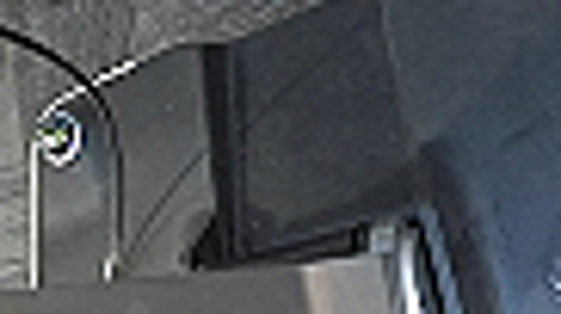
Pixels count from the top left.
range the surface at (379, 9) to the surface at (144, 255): 32.5 cm
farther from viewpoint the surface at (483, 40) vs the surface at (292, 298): the surface at (483, 40)
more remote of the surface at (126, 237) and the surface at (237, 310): the surface at (126, 237)
